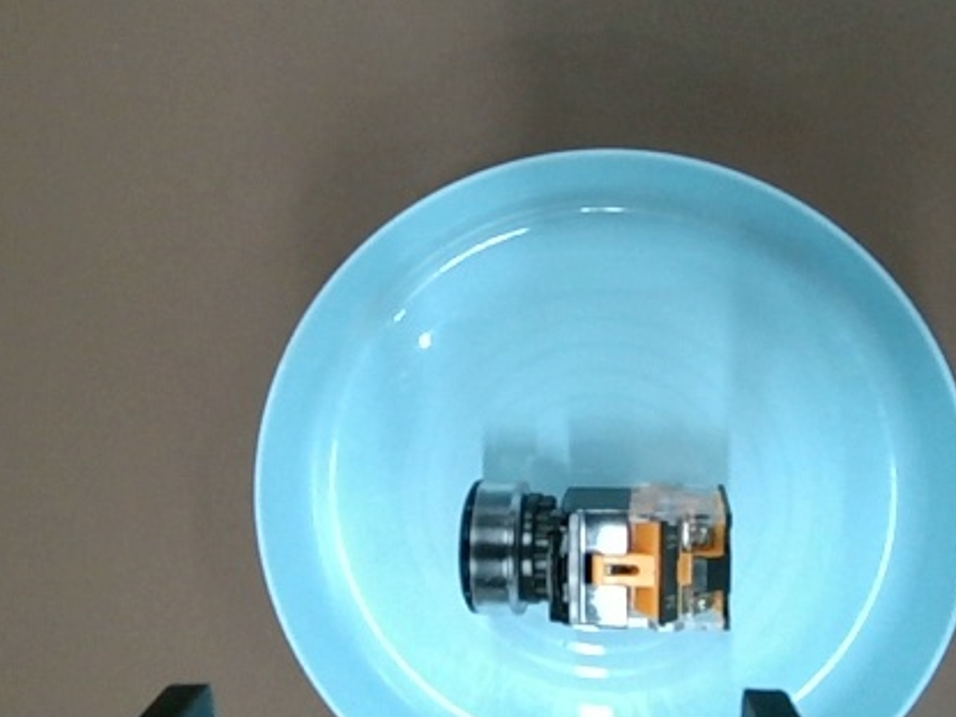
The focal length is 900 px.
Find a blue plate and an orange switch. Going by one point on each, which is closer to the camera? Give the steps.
Blue plate: at (365, 346), depth ~ 23.9 cm
Orange switch: at (595, 559), depth ~ 21.3 cm
Comparison: 21.3 < 23.9
Closer to the camera: orange switch
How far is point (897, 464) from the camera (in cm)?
23.1
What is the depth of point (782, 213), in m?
0.218
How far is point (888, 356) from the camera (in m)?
0.224
